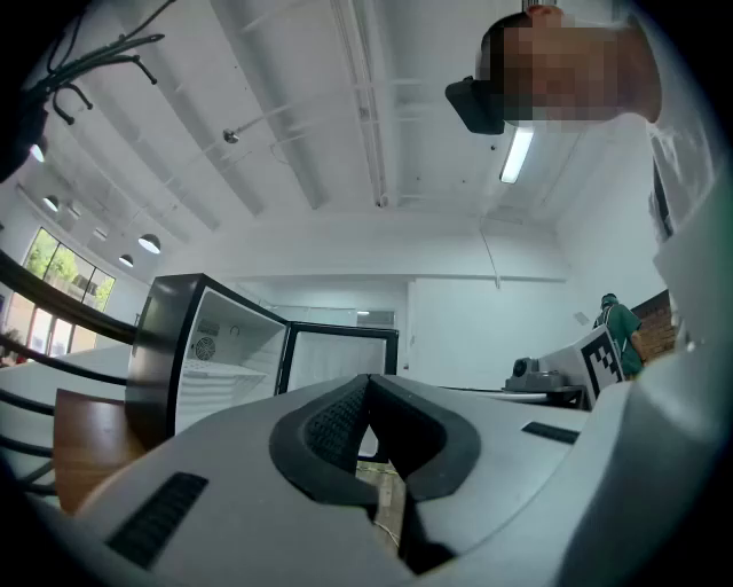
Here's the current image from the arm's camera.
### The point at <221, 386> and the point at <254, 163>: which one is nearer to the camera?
the point at <221, 386>

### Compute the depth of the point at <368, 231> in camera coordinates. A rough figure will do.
9 feet

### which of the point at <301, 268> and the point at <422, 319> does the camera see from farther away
the point at <301, 268>

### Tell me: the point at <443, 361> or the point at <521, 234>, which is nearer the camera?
the point at <443, 361>

